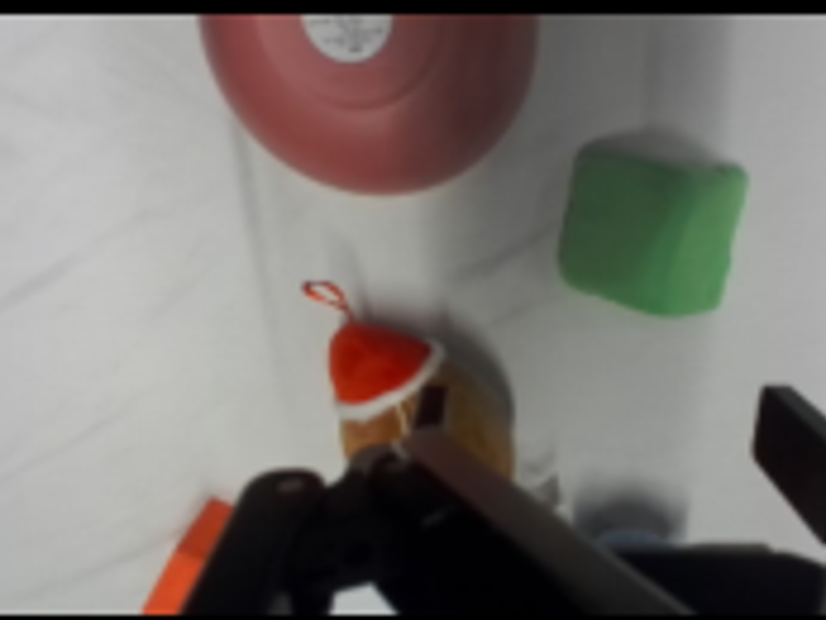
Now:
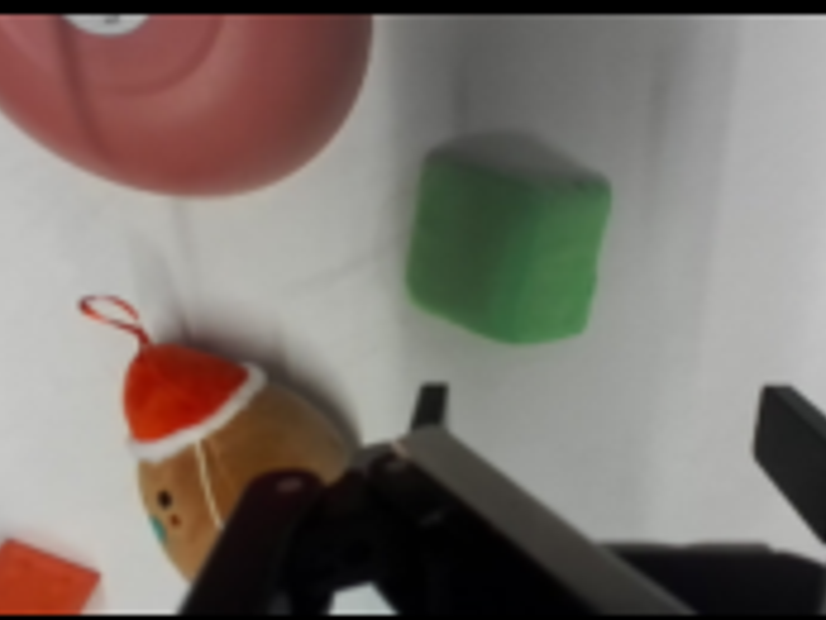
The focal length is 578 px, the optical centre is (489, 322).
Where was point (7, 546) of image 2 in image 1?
[210, 504]
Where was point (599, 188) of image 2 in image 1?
[736, 175]
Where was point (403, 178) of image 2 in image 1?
[559, 172]
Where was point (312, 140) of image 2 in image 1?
[489, 142]
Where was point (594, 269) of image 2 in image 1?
[732, 249]
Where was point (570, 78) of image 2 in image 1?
[712, 76]
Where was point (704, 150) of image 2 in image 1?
out of view
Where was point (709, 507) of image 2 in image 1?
out of view
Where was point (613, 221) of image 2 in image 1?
[749, 205]
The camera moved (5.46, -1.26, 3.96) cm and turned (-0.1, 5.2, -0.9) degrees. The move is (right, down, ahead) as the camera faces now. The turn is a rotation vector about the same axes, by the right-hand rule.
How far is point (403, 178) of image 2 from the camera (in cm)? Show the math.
Same point in image 1: (559, 172)
Lens distortion: small
Without the rotation = (559, 172) rotated by (0.1, -5.2, 0.9) degrees = (509, 173)
Parallax in x = 509 - 403 = 106 px
Pixels from centre = 509 - 489 = 20 px
Depth = (focal length · move right - pixels from centre · move ahead) / parallax = (578 · 5.46 - 20 · 3.96) / 106 = (3155.88 - 79.2) / 106 = 3076.68 / 106 = 29.0 cm
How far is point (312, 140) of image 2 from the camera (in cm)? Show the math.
Same point in image 1: (489, 142)
Lens distortion: small
Without the rotation = (489, 142) rotated by (0.1, -5.2, 0.9) degrees = (439, 140)
Parallax in x = 439 - 312 = 127 px
Pixels from centre = 439 - 489 = -50 px
Depth = (focal length · move right - pixels from centre · move ahead) / parallax = (578 · 5.46 - (-50) · 3.96) / 127 = (3155.88 - (-198)) / 127 = 3353.88 / 127 = 26.4 cm
